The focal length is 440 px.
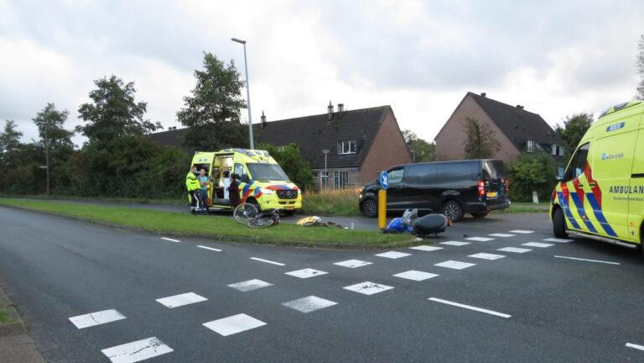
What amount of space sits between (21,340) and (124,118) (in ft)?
125

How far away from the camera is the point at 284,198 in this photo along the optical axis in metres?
16.1

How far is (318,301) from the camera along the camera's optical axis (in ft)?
17.1

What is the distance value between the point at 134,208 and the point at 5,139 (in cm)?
6208

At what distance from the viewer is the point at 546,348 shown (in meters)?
3.71

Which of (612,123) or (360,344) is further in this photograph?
(612,123)

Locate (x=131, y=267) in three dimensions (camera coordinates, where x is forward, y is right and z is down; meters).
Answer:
(7.36, -3.23, 1.45)

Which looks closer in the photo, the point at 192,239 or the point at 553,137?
the point at 192,239

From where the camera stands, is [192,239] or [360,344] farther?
[192,239]

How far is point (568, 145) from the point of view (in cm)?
4438

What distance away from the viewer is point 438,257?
7.85 m

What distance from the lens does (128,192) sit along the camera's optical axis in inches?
1336

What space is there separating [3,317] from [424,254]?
21.1 feet

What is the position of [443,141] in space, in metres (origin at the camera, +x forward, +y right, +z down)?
(44.56, 12.40, -4.08)

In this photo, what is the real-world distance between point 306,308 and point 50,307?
3.07 metres

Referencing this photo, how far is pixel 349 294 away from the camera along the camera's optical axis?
18.0 feet

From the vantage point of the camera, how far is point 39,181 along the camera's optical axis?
179 feet

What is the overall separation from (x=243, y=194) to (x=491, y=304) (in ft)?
40.9

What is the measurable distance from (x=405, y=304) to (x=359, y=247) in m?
3.80

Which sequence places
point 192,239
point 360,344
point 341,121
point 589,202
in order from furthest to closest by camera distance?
point 341,121
point 192,239
point 589,202
point 360,344

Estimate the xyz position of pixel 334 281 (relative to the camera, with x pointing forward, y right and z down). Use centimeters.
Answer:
(615, 17, 142)

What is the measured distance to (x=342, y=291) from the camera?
18.5 feet

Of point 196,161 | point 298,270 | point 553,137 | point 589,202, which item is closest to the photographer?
point 298,270
